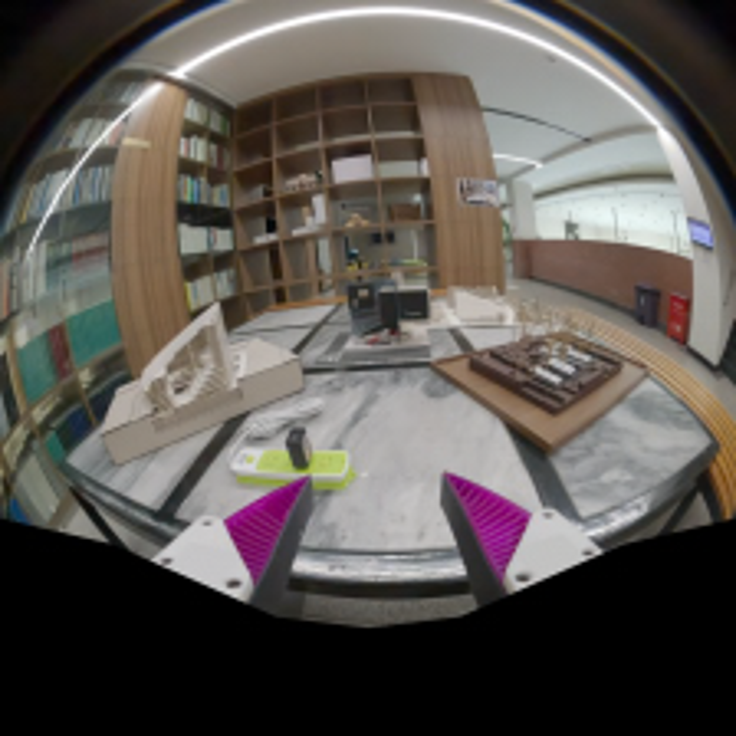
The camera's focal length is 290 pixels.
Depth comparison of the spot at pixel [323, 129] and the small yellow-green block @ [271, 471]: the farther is the spot at pixel [323, 129].
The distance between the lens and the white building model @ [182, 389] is 0.600 metres.
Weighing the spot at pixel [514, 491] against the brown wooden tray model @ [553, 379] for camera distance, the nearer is the spot at pixel [514, 491].
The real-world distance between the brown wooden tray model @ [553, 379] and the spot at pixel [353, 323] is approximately 0.736 metres.
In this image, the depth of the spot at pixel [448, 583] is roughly 0.238 metres.
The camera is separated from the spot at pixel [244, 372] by 0.642 metres.
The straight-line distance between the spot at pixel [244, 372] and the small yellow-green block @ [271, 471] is 0.315 metres.
